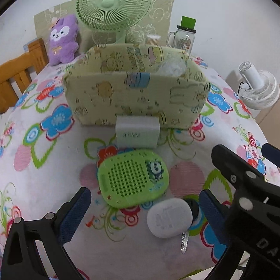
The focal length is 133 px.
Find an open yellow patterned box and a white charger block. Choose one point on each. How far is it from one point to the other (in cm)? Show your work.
Open yellow patterned box: pixel (134, 94), depth ≈ 15.4 cm
White charger block: pixel (137, 134), depth ≈ 16.8 cm
Offset across the image ≈ 4.9 cm
Depth offset = 16.8 - 15.4 = 1.4 cm
Straight-line distance = √(offset across the image² + depth offset²) = √(4.9² + 1.4²) = 5.1 cm
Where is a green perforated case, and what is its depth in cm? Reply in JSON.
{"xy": [131, 178], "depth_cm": 16.6}
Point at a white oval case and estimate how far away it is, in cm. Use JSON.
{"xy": [169, 217], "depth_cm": 13.4}
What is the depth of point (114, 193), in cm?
15.5
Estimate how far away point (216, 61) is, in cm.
53.8
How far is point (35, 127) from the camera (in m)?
0.206
